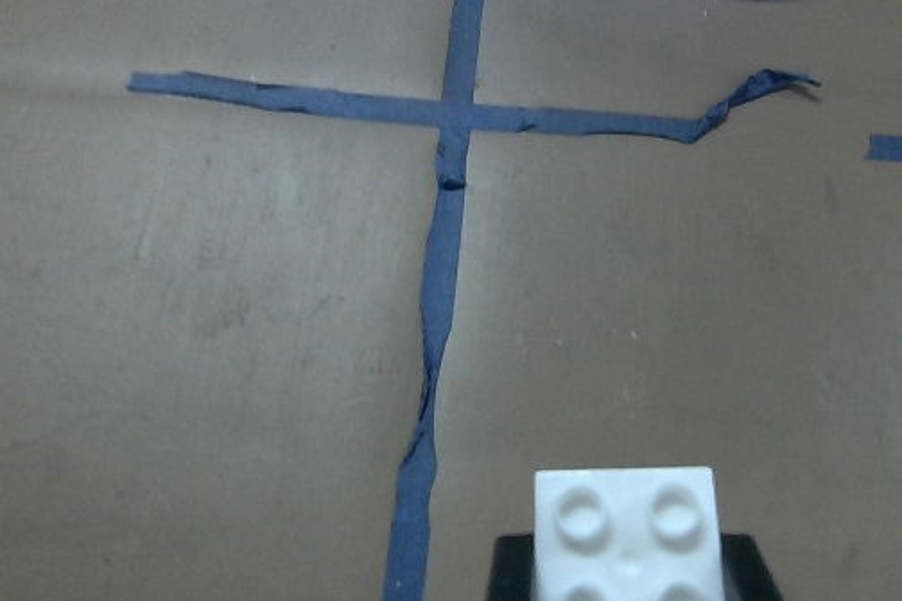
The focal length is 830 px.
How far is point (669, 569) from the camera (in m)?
0.137
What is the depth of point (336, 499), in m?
0.214
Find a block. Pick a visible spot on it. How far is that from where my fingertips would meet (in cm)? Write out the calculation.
Where the fingertips would meet: pixel (626, 595), depth ≈ 16.0 cm
Block: pixel (628, 566), depth ≈ 13.7 cm
Ahead = object depth − fingertip depth = 13.7 − 16.0 = -2.3 cm
Right of the fingertips ≈ -0.1 cm
Down from the fingertips ≈ -1.3 cm
Distance = √(ahead² + right² + down²) = √((-2.3)² + (-0.1)² + (-1.3)²) = 2.6 cm
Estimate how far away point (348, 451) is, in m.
0.219
